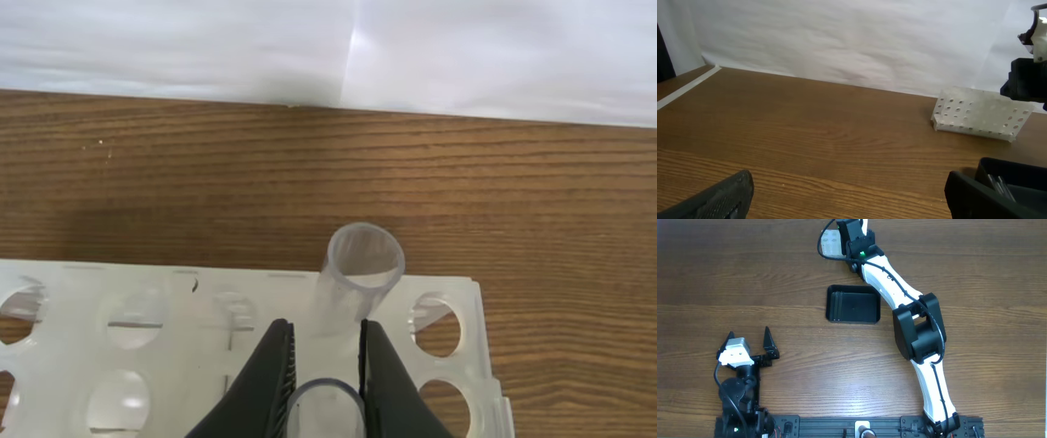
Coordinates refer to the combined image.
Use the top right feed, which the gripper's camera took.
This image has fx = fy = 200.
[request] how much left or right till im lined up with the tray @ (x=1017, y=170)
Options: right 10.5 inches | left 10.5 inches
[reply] right 10.5 inches
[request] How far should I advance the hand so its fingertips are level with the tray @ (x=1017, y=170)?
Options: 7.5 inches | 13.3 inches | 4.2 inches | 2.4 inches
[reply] 7.5 inches
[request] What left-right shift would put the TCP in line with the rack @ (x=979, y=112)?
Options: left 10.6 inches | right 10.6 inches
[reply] right 10.6 inches
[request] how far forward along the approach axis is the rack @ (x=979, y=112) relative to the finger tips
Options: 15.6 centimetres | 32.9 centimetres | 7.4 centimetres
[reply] 32.9 centimetres
